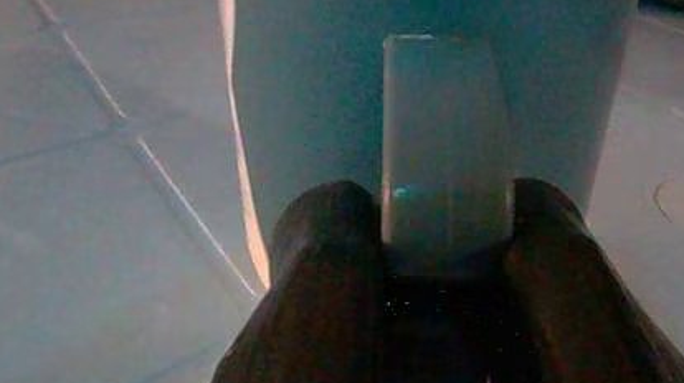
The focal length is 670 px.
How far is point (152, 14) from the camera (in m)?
0.314
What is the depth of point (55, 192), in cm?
19.8
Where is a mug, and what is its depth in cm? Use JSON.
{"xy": [425, 25], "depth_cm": 9.0}
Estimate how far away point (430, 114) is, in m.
0.078
